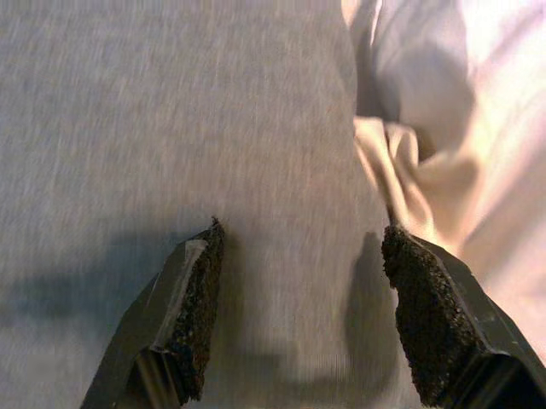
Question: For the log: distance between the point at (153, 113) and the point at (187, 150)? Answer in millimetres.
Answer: Approximately 16 mm

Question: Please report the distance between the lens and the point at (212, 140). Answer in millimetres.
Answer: Approximately 113 mm

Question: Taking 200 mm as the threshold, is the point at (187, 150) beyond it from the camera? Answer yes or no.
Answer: No

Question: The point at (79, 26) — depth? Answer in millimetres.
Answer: Approximately 112 mm

